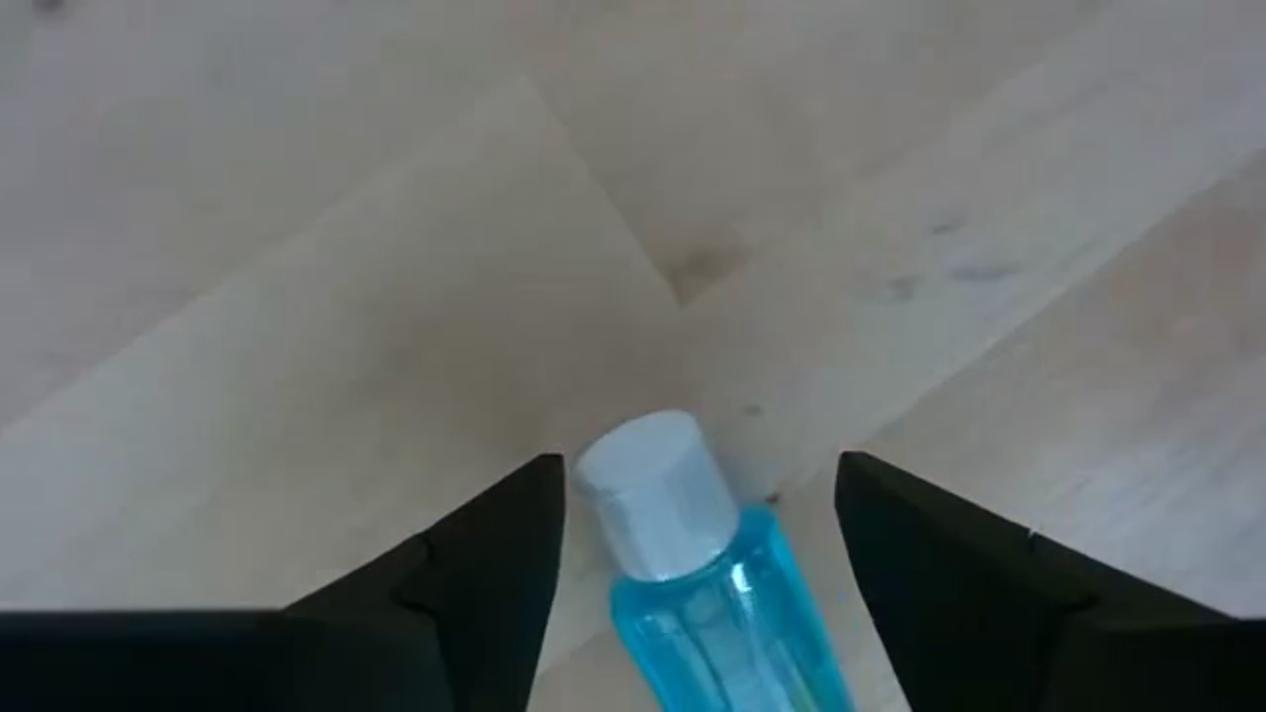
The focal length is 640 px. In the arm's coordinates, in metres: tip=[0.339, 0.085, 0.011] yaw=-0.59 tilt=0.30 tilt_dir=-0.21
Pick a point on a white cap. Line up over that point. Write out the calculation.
White cap: pixel (653, 483)
Going straight down, the gripper lands at: (697, 473)
Offset right in the picture: about -0.011 m
Offset up in the picture: about 0.004 m
Picture right, in the arm's axes = (cos(yaw), sin(yaw)) = (cos(-0.59), sin(-0.59)) = (0.831, -0.556)
Picture up, in the arm's axes = (-sin(yaw), cos(yaw)) = (0.556, 0.831)
Move = offset right * picture right + offset up * picture up = -0.011 * (0.831, -0.556) + 0.004 * (0.556, 0.831) = (-0.007, 0.009) m
Target = tip + move = (0.339, 0.085) + (-0.007, 0.009) = (0.332, 0.094) m
Length of the move = sqrt((-0.007)^2 + 0.009^2) = 0.011 m
Lined up before moving (within 0.02 m)? 0.011 < 0.02, so yes
